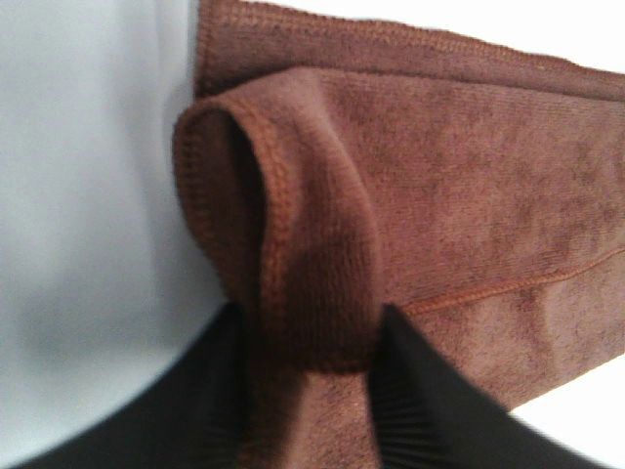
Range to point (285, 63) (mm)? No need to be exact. 122 millimeters, roughly.
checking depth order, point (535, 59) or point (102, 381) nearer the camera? point (102, 381)
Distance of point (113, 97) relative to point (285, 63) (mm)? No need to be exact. Roughly 42 millimeters.
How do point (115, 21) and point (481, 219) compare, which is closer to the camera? The closer one is point (115, 21).
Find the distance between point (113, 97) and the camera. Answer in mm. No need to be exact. About 107 millimeters from the camera.
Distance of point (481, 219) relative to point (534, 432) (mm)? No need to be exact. The distance is about 104 millimeters.
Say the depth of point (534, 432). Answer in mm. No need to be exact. The depth is 70 millimeters.
